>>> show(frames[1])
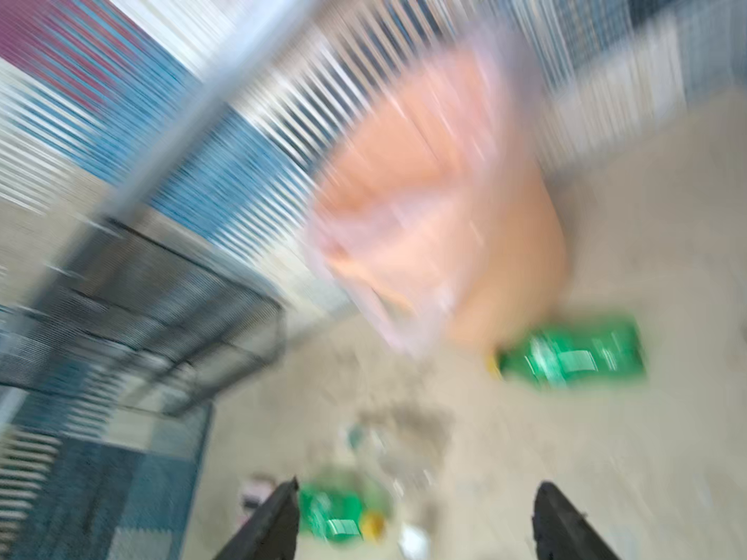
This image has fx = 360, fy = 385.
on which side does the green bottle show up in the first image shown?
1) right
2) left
1
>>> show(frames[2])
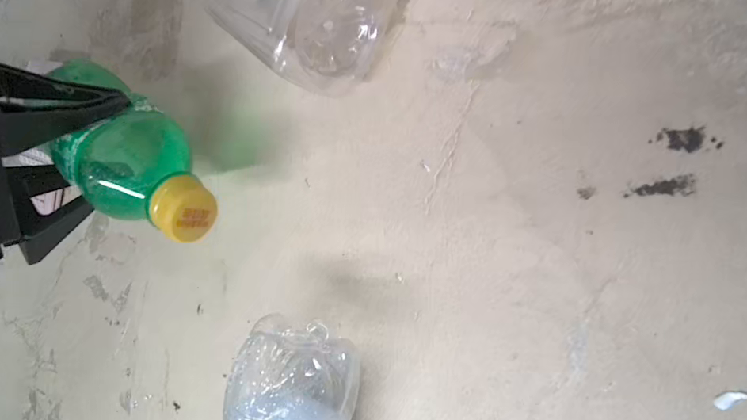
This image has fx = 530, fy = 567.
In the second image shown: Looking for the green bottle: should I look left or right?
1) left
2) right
1
